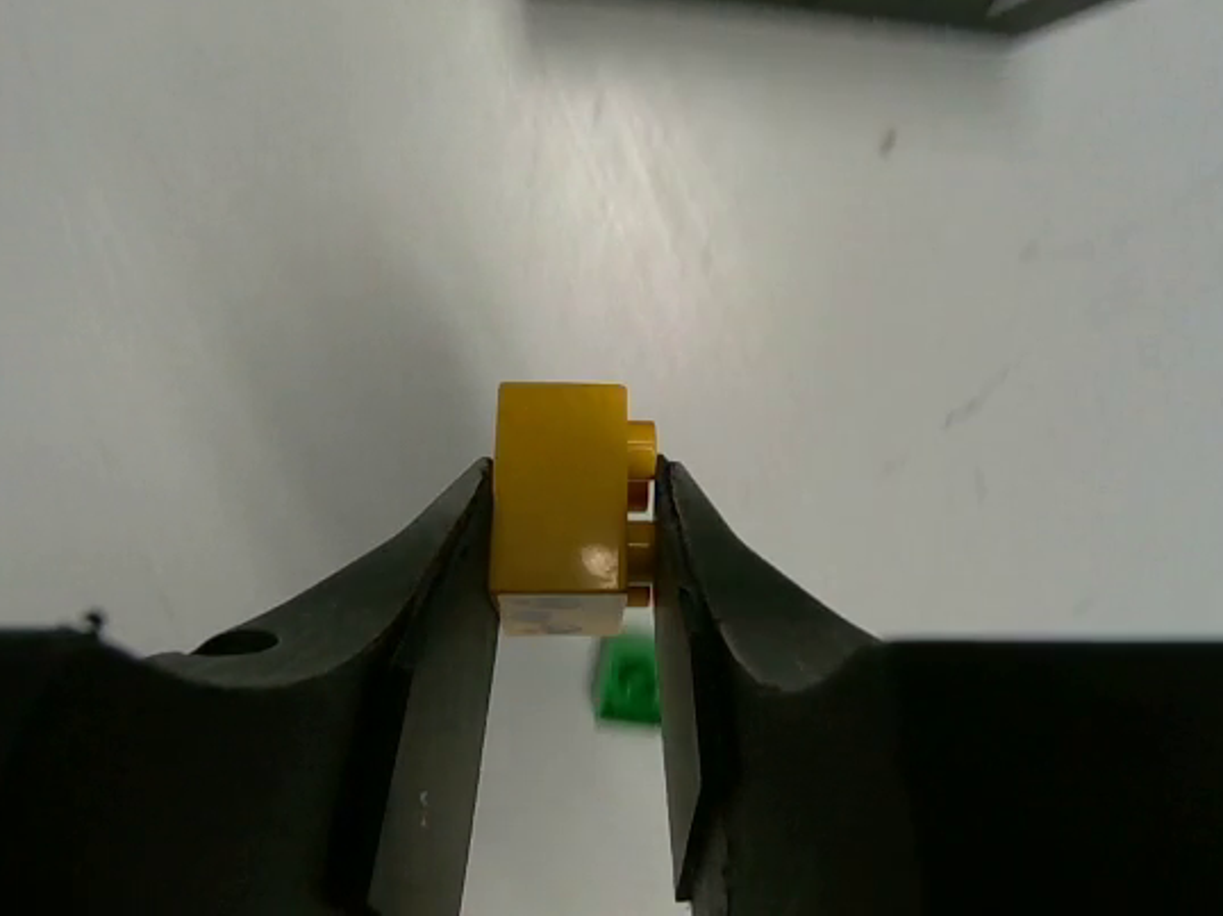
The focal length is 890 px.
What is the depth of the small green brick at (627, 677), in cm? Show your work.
True size ≈ 3.4 cm
Opposite edges: (627, 633), (627, 721)
Size in pixels = 721 - 633 = 88 px
Depth = focal length × true size / size in pixels = 890 × 3.4 / 88 = 34.4 cm
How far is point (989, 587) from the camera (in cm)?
37.5
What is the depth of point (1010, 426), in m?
0.365
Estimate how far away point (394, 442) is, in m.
0.337
